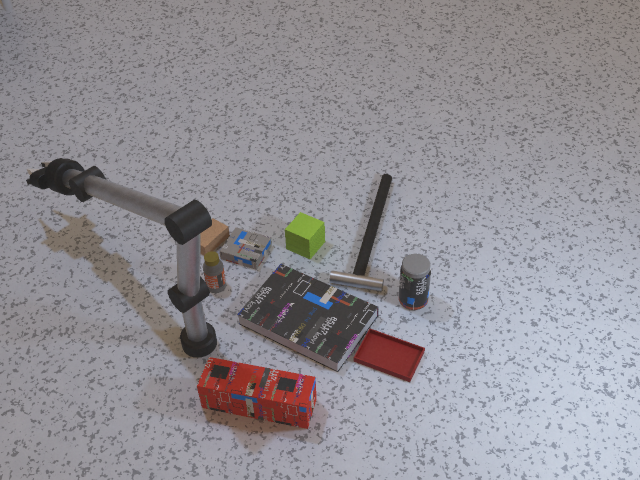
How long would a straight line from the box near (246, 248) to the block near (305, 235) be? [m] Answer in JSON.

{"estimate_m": 0.13}

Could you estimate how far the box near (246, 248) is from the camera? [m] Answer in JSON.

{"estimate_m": 1.83}

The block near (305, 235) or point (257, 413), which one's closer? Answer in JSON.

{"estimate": "point (257, 413)"}

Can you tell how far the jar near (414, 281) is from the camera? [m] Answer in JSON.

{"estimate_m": 1.66}

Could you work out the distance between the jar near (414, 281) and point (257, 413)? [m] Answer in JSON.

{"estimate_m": 0.40}

